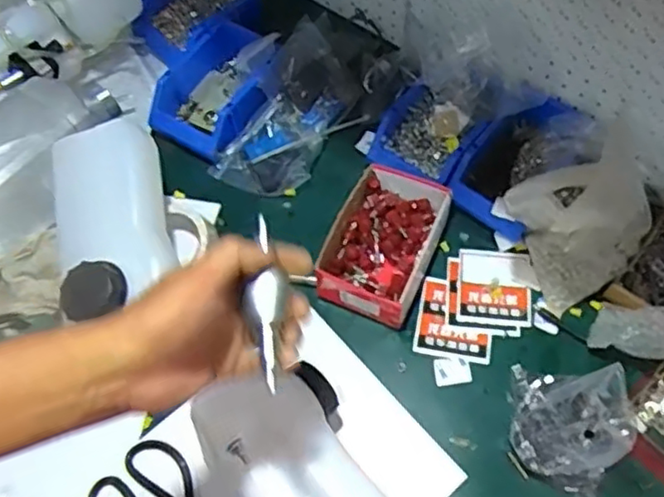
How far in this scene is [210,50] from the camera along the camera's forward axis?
3.057ft

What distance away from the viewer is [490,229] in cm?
83.0

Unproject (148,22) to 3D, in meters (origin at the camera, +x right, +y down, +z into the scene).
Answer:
(-0.260, -0.322, 0.944)

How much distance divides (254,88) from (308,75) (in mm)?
86

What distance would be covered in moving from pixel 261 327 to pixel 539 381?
0.39 m

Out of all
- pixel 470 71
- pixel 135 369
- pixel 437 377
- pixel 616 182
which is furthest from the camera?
pixel 470 71

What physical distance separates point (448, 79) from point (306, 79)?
20.8 centimetres

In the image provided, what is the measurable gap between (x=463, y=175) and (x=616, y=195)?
255mm

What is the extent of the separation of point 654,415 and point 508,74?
1.493ft

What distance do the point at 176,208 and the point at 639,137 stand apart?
1.931 ft

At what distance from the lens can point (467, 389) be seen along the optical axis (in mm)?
748

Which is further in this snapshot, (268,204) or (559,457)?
(268,204)

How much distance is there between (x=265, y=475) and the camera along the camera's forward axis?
0.60 meters

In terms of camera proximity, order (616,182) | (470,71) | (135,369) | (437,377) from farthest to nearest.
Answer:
(470,71) > (437,377) > (616,182) > (135,369)

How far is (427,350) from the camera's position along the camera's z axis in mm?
766

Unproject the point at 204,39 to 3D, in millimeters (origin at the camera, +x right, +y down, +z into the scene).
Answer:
(-178, -293, 922)

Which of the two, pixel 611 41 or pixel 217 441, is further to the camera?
pixel 611 41

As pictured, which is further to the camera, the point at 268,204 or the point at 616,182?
the point at 268,204

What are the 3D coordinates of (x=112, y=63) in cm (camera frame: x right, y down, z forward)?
(-31.7, -26.9, 96.6)

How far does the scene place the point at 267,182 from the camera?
2.820 feet

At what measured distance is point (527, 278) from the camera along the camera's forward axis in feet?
2.63

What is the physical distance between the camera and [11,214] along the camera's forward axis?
78.4 centimetres

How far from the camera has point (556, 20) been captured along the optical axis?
755mm
